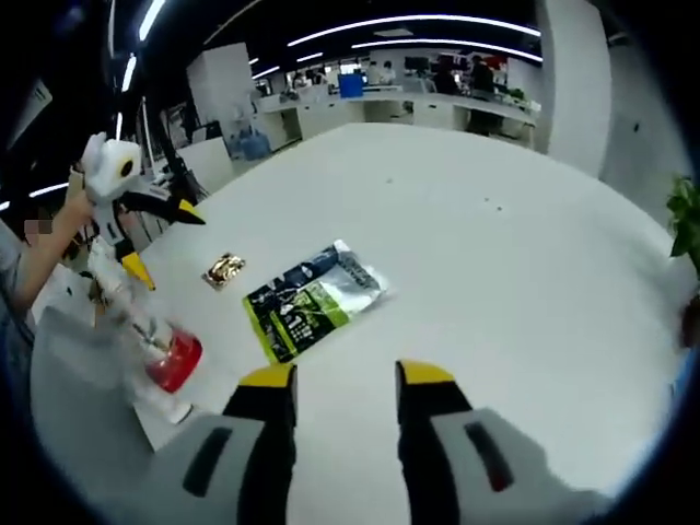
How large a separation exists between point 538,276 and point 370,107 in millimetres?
2967

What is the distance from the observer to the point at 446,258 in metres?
0.274

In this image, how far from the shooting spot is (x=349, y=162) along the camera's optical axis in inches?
21.70

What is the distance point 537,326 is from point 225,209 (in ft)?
1.997

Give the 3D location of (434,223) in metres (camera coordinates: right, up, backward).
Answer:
(0.132, 0.056, -0.328)

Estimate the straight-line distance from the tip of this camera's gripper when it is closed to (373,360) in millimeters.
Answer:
80

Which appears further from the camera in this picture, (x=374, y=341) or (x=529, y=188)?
(x=529, y=188)

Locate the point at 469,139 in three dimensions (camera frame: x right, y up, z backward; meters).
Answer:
(0.431, 0.429, -0.645)

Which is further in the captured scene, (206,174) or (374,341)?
(206,174)

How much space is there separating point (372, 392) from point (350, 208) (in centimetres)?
29.4

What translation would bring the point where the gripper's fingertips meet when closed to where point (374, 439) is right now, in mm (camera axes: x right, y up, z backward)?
(11, -90, -17)

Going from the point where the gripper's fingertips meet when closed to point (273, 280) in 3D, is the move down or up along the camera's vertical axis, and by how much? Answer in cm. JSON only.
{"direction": "up", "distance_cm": 3.0}

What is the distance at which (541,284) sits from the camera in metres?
0.216

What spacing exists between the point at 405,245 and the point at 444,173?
26.6 centimetres

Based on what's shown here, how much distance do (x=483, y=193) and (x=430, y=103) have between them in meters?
1.899

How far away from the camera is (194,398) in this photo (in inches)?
6.95

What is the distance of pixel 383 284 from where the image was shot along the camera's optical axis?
0.854 ft

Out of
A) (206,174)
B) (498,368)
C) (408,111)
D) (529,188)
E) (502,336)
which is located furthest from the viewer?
(408,111)

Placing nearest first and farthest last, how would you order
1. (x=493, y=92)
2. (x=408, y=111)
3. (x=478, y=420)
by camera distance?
(x=478, y=420) < (x=493, y=92) < (x=408, y=111)

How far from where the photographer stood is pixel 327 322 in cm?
23.2

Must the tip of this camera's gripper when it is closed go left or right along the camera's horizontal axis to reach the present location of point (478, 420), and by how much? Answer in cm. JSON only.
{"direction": "right", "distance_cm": 2.5}

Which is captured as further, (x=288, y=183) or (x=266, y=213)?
(x=288, y=183)

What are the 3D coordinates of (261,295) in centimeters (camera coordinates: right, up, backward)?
(-10.7, -4.4, -27.2)

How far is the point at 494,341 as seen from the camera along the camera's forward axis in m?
0.185

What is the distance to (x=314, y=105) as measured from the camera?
2302mm

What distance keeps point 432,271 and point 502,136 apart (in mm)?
2803

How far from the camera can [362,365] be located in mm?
196
